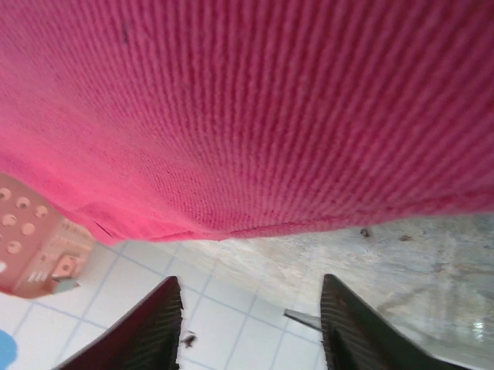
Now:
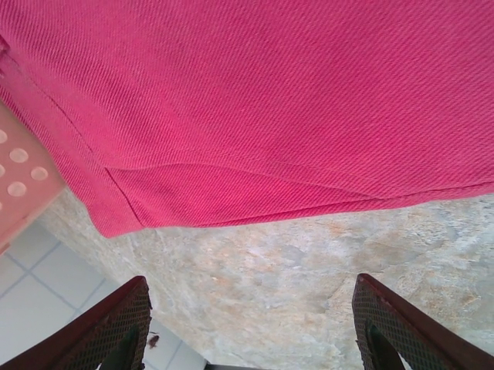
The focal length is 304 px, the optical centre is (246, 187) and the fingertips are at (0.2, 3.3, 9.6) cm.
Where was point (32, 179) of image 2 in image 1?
[37, 218]
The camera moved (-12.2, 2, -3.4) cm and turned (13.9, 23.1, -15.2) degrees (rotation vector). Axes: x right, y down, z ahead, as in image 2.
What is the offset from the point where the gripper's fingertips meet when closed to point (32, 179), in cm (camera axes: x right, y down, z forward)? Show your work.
Same point in image 1: (37, 218)
Lens distortion: small
Without the rotation = (37, 218) rotated by (-13.9, -23.1, 15.2) degrees = (-266, 220)
Parallax in x = -266 - 32 = -298 px
Pixels from centre = -266 - 246 = -512 px
Depth = (focal length × move right - pixels from centre × move ahead) / parallax = (304 × (-12.2) - (-512) × (-3.4)) / (-298) = (-3708.8 - 1740.8) / (-298) = -5449.6 / (-298) = 18.3 cm
Right of the camera ≈ -13.1 cm
Down from the camera ≈ -0.5 cm
Offset = (right, down, depth) - fingertips = (-13.1, -0.5, 18.3) - (0.2, 3.3, 9.6) = (-13.3, -3.8, 8.7) cm
Would closing now pinch that exact spot? no
